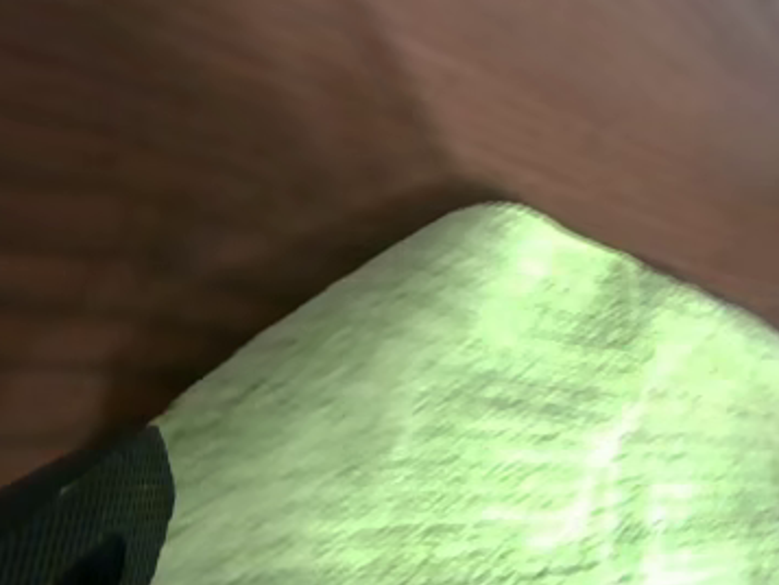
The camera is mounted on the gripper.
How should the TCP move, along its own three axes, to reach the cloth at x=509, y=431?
right 0.6 centimetres, down 6.0 centimetres, forward 7.1 centimetres

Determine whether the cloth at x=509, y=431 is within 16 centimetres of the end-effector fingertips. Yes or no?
yes

